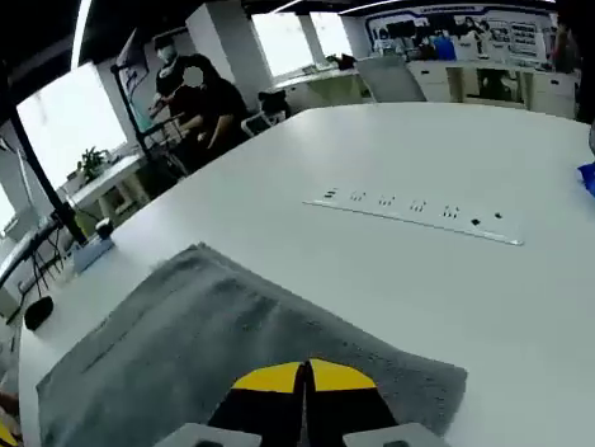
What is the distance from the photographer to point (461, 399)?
0.125 meters

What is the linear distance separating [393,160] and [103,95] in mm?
4728

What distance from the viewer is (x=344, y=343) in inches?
7.50

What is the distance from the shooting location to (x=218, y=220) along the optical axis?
1.408ft

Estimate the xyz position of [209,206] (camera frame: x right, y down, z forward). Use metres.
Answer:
(-0.166, -0.034, 0.490)

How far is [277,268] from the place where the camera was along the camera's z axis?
0.291 metres

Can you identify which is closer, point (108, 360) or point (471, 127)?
point (108, 360)

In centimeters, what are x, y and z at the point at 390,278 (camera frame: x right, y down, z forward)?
(8.6, 5.0, 23.5)

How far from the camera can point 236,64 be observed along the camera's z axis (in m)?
3.565

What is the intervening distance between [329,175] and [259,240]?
179 mm

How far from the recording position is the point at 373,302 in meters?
0.219

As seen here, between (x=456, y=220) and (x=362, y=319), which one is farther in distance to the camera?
(x=456, y=220)

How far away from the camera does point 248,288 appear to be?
0.894ft

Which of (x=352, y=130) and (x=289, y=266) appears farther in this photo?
(x=352, y=130)

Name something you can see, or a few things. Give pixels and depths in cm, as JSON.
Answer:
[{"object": "broad white table", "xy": [409, 276], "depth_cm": 23.0}, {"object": "built-in power-socket strip", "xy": [414, 213], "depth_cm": 30.2}]

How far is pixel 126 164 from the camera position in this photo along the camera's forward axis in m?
1.912

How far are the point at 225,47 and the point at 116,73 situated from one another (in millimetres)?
2703

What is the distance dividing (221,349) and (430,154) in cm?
43.7
